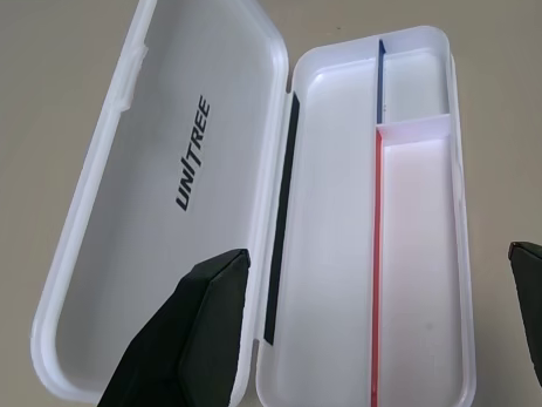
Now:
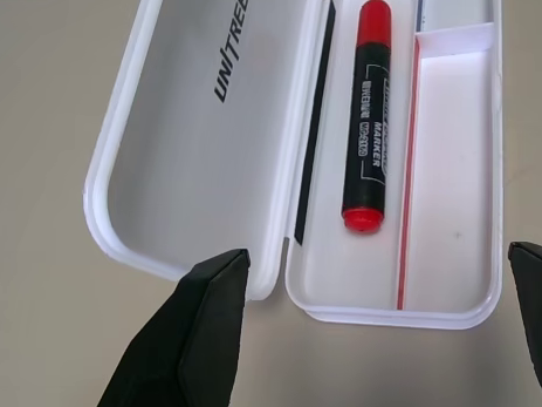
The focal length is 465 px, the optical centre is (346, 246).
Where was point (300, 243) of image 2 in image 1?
[271, 343]
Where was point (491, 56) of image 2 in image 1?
[450, 143]
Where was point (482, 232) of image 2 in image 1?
[453, 325]
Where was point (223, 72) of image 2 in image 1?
[184, 180]
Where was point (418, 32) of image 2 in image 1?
[379, 123]
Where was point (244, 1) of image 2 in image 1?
[205, 108]
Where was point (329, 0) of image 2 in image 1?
[292, 94]
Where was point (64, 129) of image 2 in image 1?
[32, 227]
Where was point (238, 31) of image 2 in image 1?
[199, 137]
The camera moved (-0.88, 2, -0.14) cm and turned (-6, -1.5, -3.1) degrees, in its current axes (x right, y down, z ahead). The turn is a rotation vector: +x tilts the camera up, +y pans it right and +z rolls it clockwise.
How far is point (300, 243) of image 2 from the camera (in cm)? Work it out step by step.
Same point in image 1: (271, 343)
Lens distortion: small
Corrected for the turn = (271, 343) rotated by (6, 1.5, 3.1) degrees = (281, 289)
Disparity in y = 289 − 243 = 46 px
Pixels from centre = 289 − 246 = 43 px
Depth = (focal length × move down − pixels from centre × move ahead) ÷ disparity = (465 × 2 − 43 × (-0.14)) ÷ 46 = (930 − (-6.02)) ÷ 46 = 936.02 ÷ 46 = 20.3 cm
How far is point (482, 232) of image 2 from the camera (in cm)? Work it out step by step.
Same point in image 1: (453, 325)
Lens distortion: small
Corrected for the turn = (453, 325) rotated by (6, 1.5, 3.1) degrees = (461, 282)
Disparity in y = 282 − 232 = 50 px
Pixels from centre = 282 − 246 = 36 px
Depth = (focal length × move down − pixels from centre × move ahead) ÷ disparity = (465 × 2 − 36 × (-0.14)) ÷ 50 = (930 − (-5.04)) ÷ 50 = 935.04 ÷ 50 = 18.7 cm
